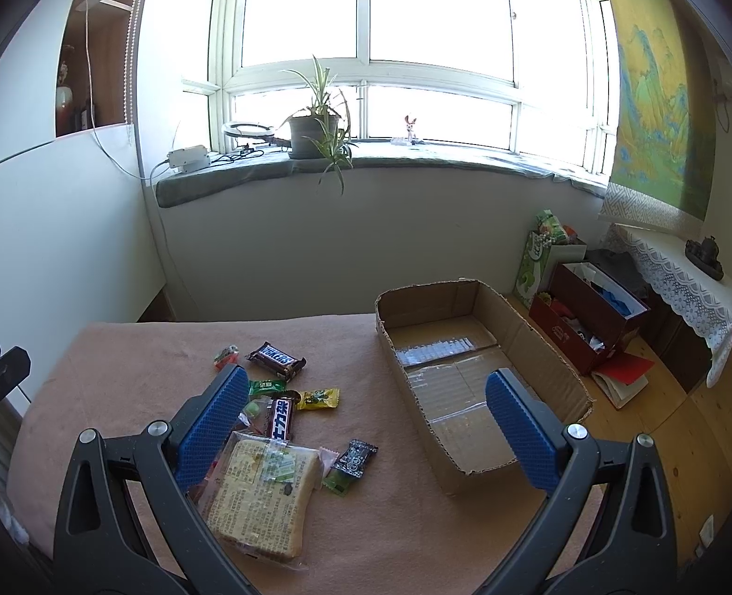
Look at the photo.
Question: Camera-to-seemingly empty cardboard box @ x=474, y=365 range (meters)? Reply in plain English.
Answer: The seemingly empty cardboard box @ x=474, y=365 sits about 0.344 meters away.

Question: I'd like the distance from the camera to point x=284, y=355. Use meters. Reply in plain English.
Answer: Close to 0.344 meters.

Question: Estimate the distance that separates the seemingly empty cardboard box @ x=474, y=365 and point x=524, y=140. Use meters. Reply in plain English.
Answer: roughly 1.607 meters

